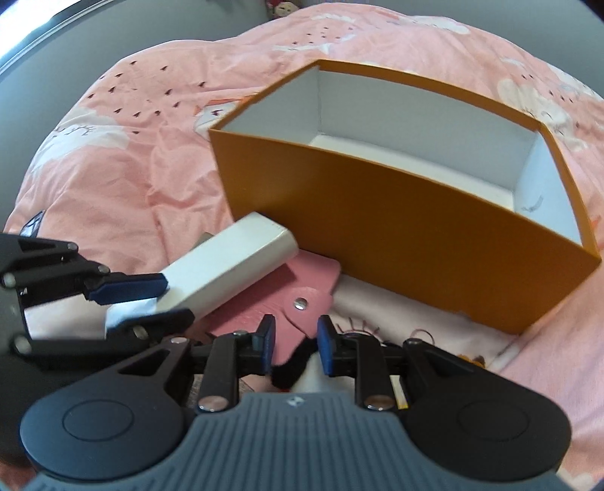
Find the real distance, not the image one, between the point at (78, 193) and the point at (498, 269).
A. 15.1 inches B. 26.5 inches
A.
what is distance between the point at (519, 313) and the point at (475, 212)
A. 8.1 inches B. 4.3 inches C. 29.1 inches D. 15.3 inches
B.
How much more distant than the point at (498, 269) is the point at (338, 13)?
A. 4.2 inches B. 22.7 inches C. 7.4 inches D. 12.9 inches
B.
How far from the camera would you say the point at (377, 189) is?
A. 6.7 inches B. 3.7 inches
A.
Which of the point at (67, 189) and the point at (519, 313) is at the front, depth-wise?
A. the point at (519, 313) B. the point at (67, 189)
A.
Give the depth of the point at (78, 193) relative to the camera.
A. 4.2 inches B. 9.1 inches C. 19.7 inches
B.
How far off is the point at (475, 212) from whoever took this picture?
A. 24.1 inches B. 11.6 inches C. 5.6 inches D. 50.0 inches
C.
